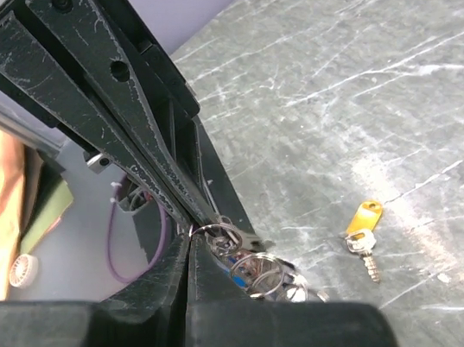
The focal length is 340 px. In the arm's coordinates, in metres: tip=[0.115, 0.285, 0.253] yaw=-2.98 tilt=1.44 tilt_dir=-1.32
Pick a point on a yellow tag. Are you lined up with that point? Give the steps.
Yellow tag: at (370, 211)
Where the gripper would land if lowered straight down: (337, 327)
Offset right in the picture: about 0.054 m
Offset up in the picture: about 0.107 m
Picture right, in the arm's axes = (cos(yaw), sin(yaw)) = (cos(-2.98), sin(-2.98)) = (-0.987, -0.161)
Picture up, in the arm's axes = (-sin(yaw), cos(yaw)) = (0.161, -0.987)
Move = offset right * picture right + offset up * picture up = 0.054 * (-0.987, -0.161) + 0.107 * (0.161, -0.987) = (-0.036, -0.114) m
Goal = tip + move = (0.115, 0.285) + (-0.036, -0.114) = (0.079, 0.171) m
Length of the move = sqrt((-0.036)^2 + (-0.114)^2) = 0.120 m
Lined up (within 0.02 m)? 0.120 >= 0.02, so no
